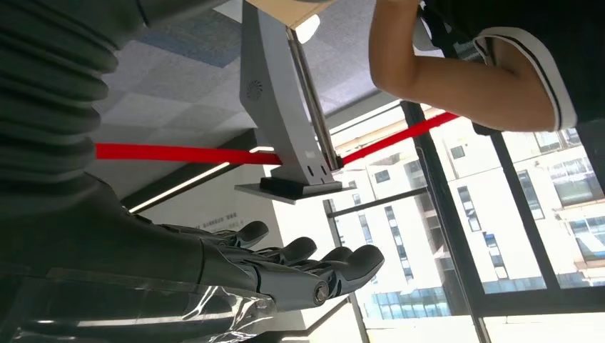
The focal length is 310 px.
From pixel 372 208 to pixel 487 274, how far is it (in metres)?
1.415

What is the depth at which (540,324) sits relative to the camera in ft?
9.676

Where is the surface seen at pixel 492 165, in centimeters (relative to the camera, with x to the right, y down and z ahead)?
(190.0, -10.1, 303.4)

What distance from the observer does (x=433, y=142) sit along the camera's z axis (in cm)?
329.7

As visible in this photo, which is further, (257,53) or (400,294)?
(400,294)

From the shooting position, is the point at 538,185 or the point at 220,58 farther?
the point at 538,185

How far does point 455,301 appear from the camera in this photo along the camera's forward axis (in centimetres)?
340.9

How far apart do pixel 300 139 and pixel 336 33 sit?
1.126m

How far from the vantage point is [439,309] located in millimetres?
3502

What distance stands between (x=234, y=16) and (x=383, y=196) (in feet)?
9.426

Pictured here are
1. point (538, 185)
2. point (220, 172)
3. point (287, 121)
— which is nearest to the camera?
point (287, 121)

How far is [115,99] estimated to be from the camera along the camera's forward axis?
82.75 inches

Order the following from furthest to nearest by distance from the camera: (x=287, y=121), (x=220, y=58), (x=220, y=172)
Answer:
(x=220, y=172), (x=220, y=58), (x=287, y=121)

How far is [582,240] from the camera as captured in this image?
2636mm

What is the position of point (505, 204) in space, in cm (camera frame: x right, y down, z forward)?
(198.5, 28.3, 296.5)

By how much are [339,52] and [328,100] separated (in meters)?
0.948

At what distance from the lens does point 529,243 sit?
2829mm

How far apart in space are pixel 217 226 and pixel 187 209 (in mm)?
546

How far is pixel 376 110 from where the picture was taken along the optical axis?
3.484 metres

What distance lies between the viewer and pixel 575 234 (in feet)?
8.718

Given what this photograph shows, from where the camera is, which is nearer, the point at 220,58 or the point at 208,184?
the point at 220,58

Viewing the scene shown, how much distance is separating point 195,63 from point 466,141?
2708 millimetres

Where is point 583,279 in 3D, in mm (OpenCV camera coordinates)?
(2437, 898, 2629)
